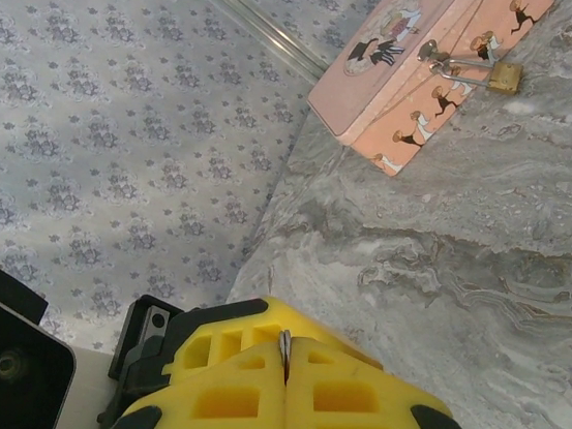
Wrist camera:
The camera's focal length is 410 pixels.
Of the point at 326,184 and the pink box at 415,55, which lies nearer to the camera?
The pink box at 415,55.
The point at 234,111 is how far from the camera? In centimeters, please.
74.8 centimeters.
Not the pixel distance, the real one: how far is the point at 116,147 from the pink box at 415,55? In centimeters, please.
46.6 centimeters.
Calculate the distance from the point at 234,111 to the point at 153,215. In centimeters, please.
24.6 centimeters.
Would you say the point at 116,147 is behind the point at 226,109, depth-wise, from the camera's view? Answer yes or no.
No.
